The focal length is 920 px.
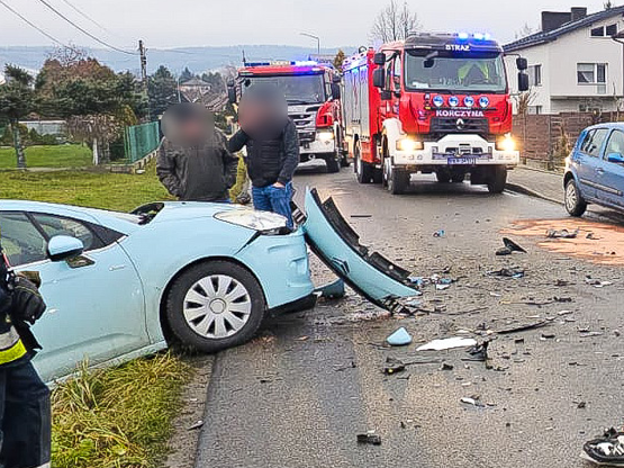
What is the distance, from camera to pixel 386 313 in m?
8.20

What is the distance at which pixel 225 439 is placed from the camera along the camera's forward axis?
5.15 metres

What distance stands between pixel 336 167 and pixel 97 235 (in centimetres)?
2264

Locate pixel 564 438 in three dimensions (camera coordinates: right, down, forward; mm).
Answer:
(1361, 1098, 4940)

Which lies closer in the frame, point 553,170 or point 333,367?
point 333,367

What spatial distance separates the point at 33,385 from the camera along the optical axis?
146 inches

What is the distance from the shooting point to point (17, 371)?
3.66 meters

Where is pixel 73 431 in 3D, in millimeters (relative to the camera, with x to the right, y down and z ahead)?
(-1312, 1086, 5024)

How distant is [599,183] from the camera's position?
572 inches

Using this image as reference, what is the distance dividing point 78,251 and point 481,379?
275 centimetres

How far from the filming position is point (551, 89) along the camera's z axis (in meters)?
57.8

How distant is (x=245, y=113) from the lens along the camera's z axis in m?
10.1

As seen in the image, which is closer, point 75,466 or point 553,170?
point 75,466

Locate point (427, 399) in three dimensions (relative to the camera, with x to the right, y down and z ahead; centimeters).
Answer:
(72, 103, 571)

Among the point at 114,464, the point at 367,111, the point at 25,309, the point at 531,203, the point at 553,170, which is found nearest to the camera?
the point at 25,309

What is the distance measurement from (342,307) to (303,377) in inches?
89.8

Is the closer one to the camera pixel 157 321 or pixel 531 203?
pixel 157 321

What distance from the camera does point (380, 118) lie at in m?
20.5

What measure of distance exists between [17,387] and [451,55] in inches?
644

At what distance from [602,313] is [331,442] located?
3.84 metres

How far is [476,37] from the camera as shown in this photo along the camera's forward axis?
62.8 feet

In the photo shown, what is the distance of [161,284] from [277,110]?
3914mm

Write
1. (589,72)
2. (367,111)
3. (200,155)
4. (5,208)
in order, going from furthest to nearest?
1. (589,72)
2. (367,111)
3. (200,155)
4. (5,208)
